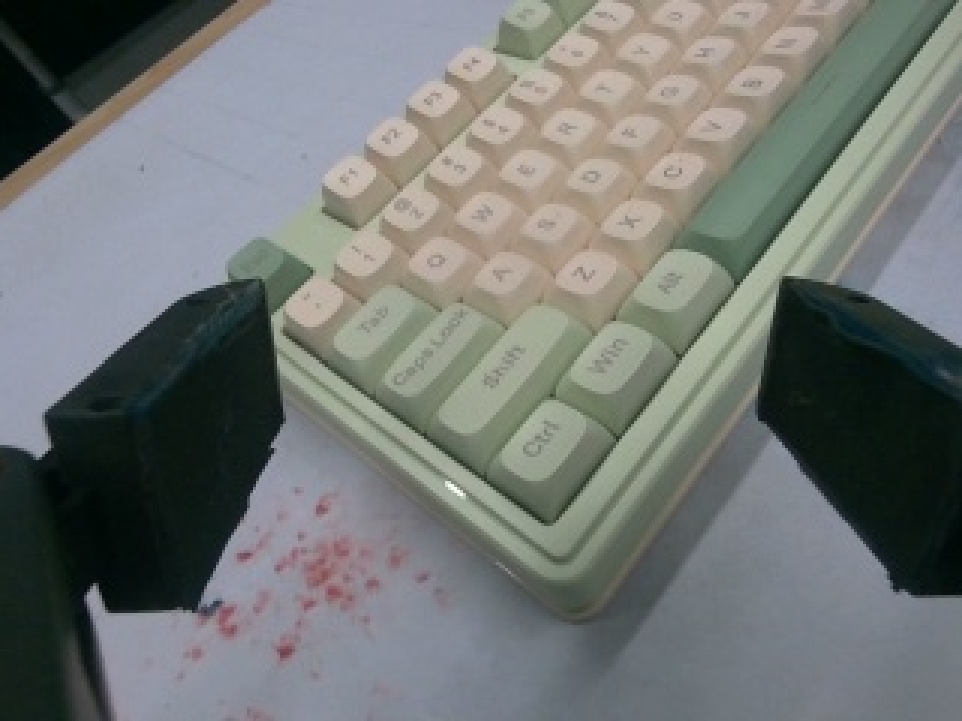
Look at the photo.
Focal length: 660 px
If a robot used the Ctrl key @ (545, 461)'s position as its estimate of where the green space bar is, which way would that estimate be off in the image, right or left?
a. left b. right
a
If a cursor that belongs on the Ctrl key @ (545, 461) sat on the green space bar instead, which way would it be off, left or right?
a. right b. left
a
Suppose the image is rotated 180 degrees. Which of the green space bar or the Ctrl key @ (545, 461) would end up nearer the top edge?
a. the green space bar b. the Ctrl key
b
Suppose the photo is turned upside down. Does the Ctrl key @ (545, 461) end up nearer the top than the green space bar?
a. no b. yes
b
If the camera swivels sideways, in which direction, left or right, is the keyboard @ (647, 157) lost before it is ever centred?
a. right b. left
b
